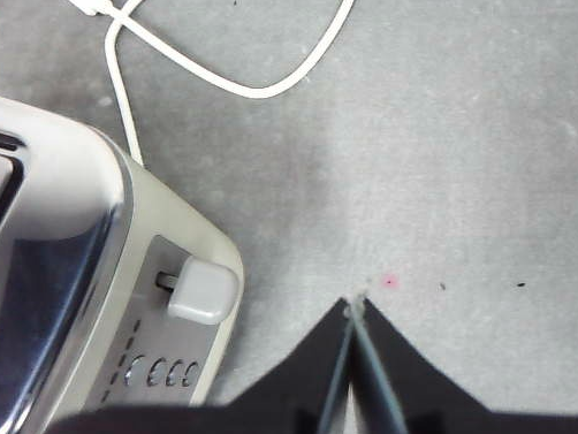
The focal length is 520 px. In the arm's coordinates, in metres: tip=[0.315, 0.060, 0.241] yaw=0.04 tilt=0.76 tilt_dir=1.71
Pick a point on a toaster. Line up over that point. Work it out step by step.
Toaster: at (77, 303)
Where the gripper would land: (391, 374)
Error right in the image: about -0.110 m
Error up in the image: about 0.012 m
Image right, in the arm's axes = (cos(yaw), sin(yaw)) = (cos(0.04), sin(0.04)) = (0.999, 0.040)
Image up, in the arm's axes = (-sin(yaw), cos(yaw)) = (-0.040, 0.999)
Move = error right * image right + error up * image up = -0.110 * (0.999, 0.040) + 0.012 * (-0.040, 0.999) = (-0.110, 0.008) m
Target = tip + move = (0.315, 0.060) + (-0.110, 0.008) = (0.205, 0.068) m
Distance to move = sqrt((-0.110)^2 + 0.008^2) = 0.110 m
Lined up before the move (within 0.02 m)? 0.110 >= 0.02, so no
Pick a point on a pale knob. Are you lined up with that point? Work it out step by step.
Pale knob: at (203, 288)
Where the gripper would land: (391, 374)
Error right in the image: about -0.077 m
Error up in the image: about 0.025 m
Image right, in the arm's axes = (cos(yaw), sin(yaw)) = (cos(0.04), sin(0.04)) = (0.999, 0.040)
Image up, in the arm's axes = (-sin(yaw), cos(yaw)) = (-0.040, 0.999)
Move = error right * image right + error up * image up = -0.077 * (0.999, 0.040) + 0.025 * (-0.040, 0.999) = (-0.078, 0.022) m
Target = tip + move = (0.315, 0.060) + (-0.078, 0.022) = (0.237, 0.082) m
Distance to move = sqrt((-0.078)^2 + 0.022^2) = 0.081 m
Lined up (within 0.02 m)? 0.081 >= 0.02, so no
